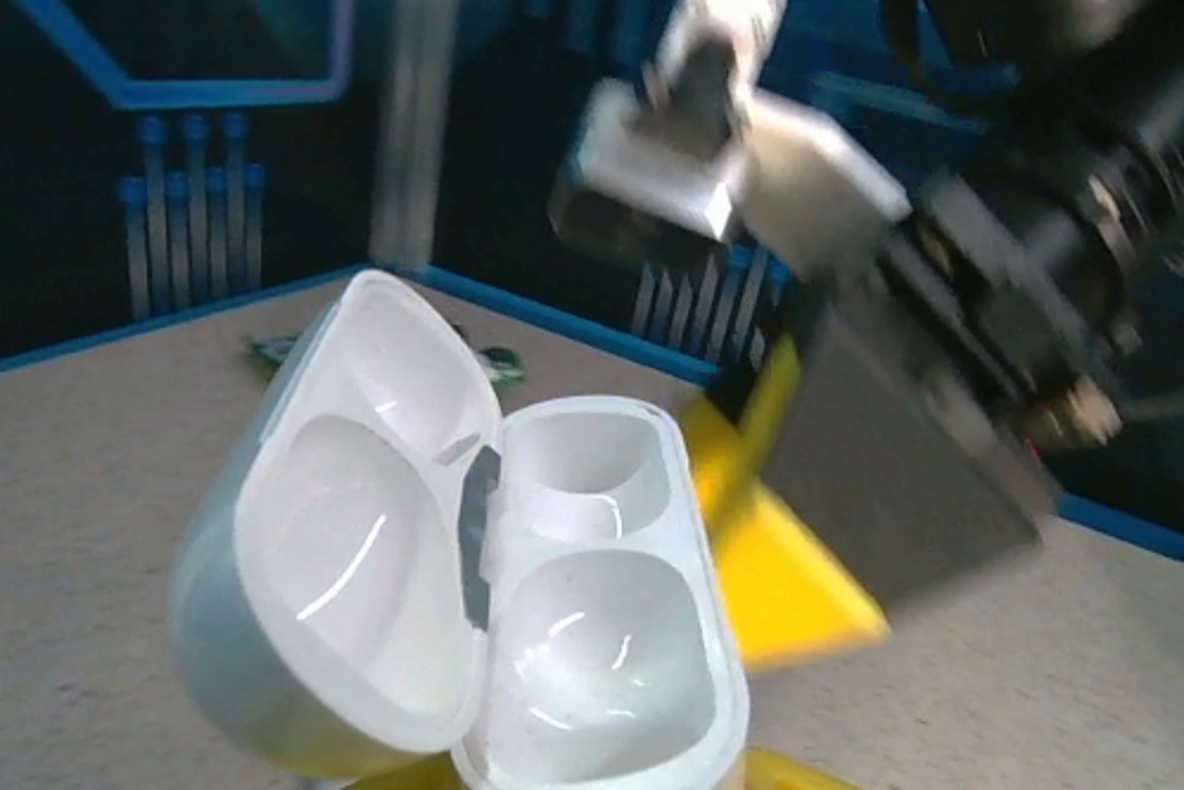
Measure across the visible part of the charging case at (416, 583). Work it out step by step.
Real size ≈ 3.9 cm
Endpoints: (224, 472), (741, 772)
Apparent size = √((741 − 224)² + (772 − 472)²) = 598 px
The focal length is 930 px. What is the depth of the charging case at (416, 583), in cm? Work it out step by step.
Distance from the camera = focal length × real size ÷ apparent size = 930 × 3.9 ÷ 598 = 6.1 cm
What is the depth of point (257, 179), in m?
0.730
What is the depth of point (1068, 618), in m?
0.533
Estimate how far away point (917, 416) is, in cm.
16.7
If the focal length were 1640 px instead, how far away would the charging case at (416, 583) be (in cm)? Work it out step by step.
Distance from the camera = focal length × real size ÷ apparent size = 1640 × 3.9 ÷ 598 = 10.7 cm
